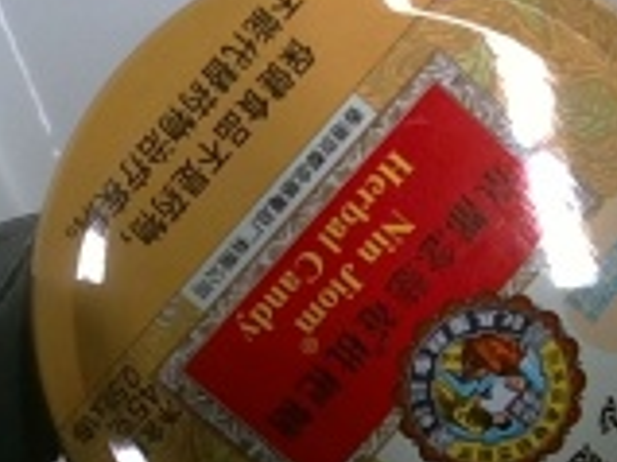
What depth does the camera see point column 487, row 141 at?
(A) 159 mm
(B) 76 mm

B

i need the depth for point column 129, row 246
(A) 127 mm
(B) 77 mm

B

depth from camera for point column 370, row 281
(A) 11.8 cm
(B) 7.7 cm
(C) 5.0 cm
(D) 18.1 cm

B

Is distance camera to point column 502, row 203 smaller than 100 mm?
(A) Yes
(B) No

A

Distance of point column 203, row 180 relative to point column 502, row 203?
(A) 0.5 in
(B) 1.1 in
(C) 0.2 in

B

